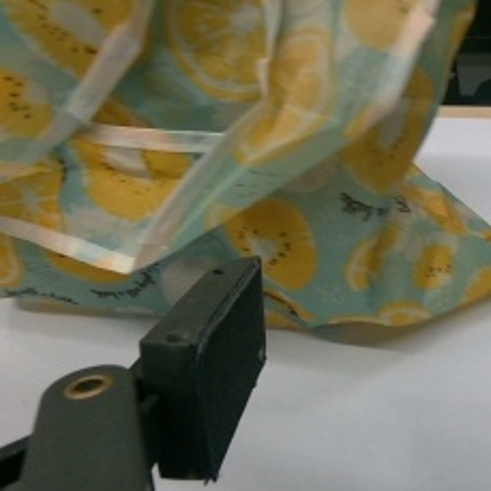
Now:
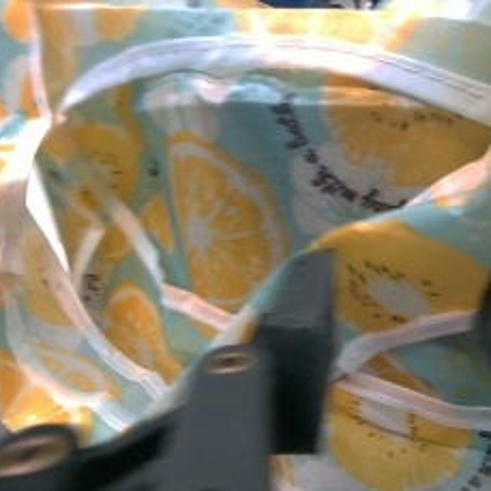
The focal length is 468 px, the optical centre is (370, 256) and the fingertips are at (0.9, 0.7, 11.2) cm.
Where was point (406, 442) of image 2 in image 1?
[149, 182]
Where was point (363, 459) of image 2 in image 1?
[114, 198]
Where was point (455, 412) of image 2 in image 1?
[171, 137]
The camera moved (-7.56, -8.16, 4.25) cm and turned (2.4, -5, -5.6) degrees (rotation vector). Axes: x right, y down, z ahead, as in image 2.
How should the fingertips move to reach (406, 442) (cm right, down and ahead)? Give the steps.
In image 1: (149, 182)
Lens distortion: small
Without the rotation = (149, 182) rotated by (-2.4, 5, 5.6) degrees = (205, 186)
Parallax in y = 186 - 442 = -256 px
Pixels from centre = 186 - 256 = -70 px
Depth = (focal length * move down - pixels from centre * move ahead) / parallax = (468 * (-8.16) - (-70) * 4.25) / (-256) = (-3818.88 - (-297.5)) / (-256) = -3521.38 / (-256) = 13.8 cm
Right of the camera = (x - centre x) * depth / focal length = (406 - 370) * 13.8 / 468 = 1.1 cm
Down from the camera = (y - centre y) * depth / focal length = (442 - 256) * 13.8 / 468 = 5.5 cm
From the fingertips = (right, down, depth) - fingertips = (1.1, 5.5, 13.8) - (0.9, 0.7, 11.2) = (0.2, 4.8, 2.6) cm
Would closing now pinch that exact spot? no
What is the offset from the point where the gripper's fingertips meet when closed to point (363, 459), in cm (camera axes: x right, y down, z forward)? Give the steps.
In image 1: (114, 198)
Lens distortion: small
Without the rotation = (114, 198) rotated by (-2.4, 5, 5.6) degrees = (171, 198)
Parallax in y = 198 - 459 = -261 px
Pixels from centre = 198 - 256 = -58 px
Depth = (focal length * move down - pixels from centre * move ahead) / parallax = (468 * (-8.16) - (-58) * 4.25) / (-261) = (-3818.88 - (-246.5)) / (-261) = -3572.38 / (-261) = 13.7 cm
Right of the camera = (x - centre x) * depth / focal length = (363 - 370) * 13.7 / 468 = -0.2 cm
Down from the camera = (y - centre y) * depth / focal length = (459 - 256) * 13.7 / 468 = 5.9 cm
From the fingertips = (right, down, depth) - fingertips = (-0.2, 5.9, 13.7) - (0.9, 0.7, 11.2) = (-1.1, 5.2, 2.5) cm
Would closing now pinch that exact spot? no
